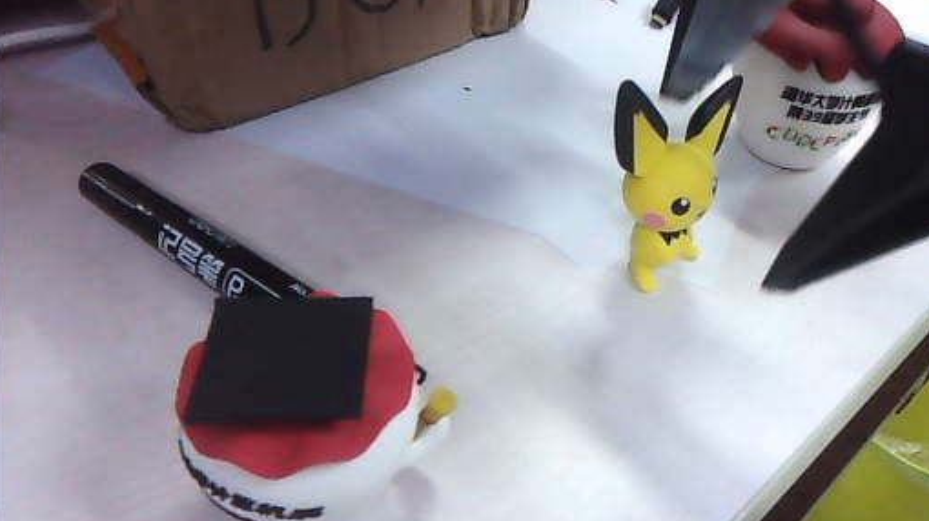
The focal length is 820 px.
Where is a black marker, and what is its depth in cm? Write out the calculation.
Pixel: (175, 230)
Edge pixels: (176, 264), (204, 221)
Size in pixels = sqrt((204 - 176)^2 + (264 - 221)^2) = 51 px
Physical size ≈ 1.6 cm
Distance from the camera = focal length * physical size / size in pixels = 820 * 1.6 / 51 = 25.7 cm
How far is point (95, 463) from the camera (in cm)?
21.8
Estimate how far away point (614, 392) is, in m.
0.253
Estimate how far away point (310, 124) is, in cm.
34.2
